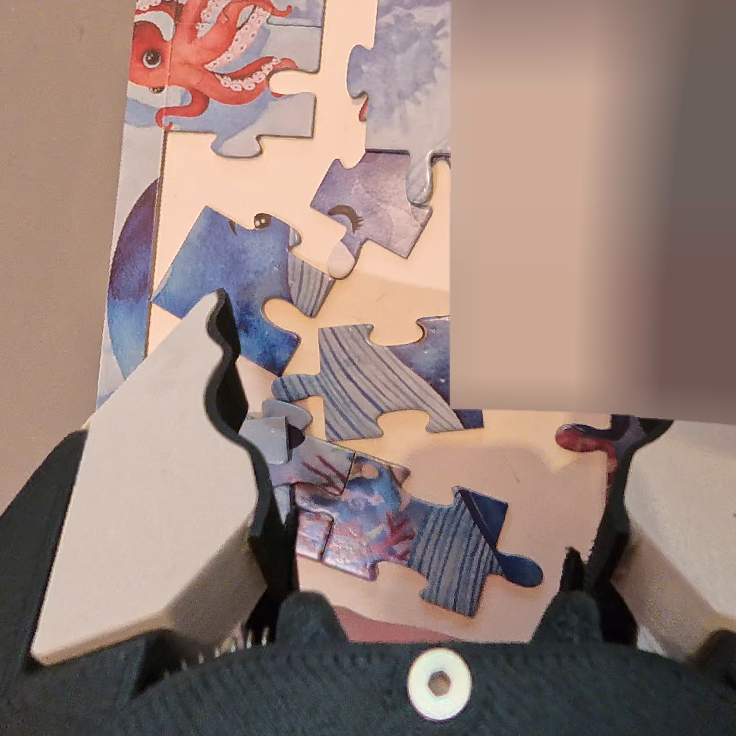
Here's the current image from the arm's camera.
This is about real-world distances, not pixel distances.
Prompt: Please compute the straight-line distance between pixel (493, 616) and pixel (119, 139). Roughly is fine. Tell me briefly.
Response: Somewhere around 18 cm.

Prompt: Along the viewing direction, how far away is pixel (380, 209)? Roughly is fine. Tell me briefly.
Response: About 15 cm from the camera.

Prompt: Less than 10 cm between the lens and pixel (119, 139)? Write 1 for yes and 0 for no.
Response: 0

Prompt: Depth of pixel (189, 323) from the viewer? Roughly is fine. Answer in a sentence.
Response: That's 12 cm.

Prompt: What distance is there between pixel (315, 559) and pixel (189, 323)? Roughly is fine. Tell me briefly.
Response: About 8 cm.

Prompt: How far is pixel (93, 601) from pixel (380, 209)? Roughly is fine. Tell me briefly.
Response: Best guess: 12 cm.

